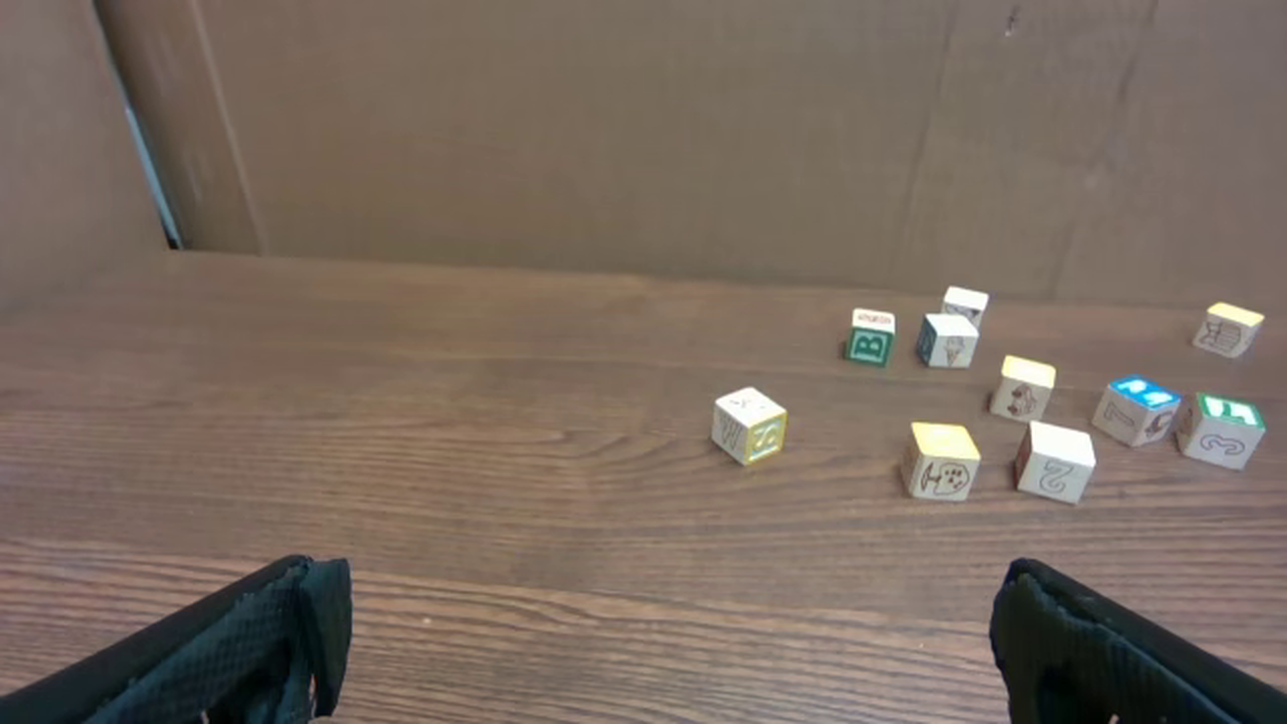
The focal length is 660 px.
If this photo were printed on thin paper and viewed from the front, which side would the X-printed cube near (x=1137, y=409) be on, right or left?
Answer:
Right.
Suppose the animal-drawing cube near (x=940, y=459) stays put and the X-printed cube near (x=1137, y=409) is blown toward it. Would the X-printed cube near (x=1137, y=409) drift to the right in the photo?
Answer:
No.
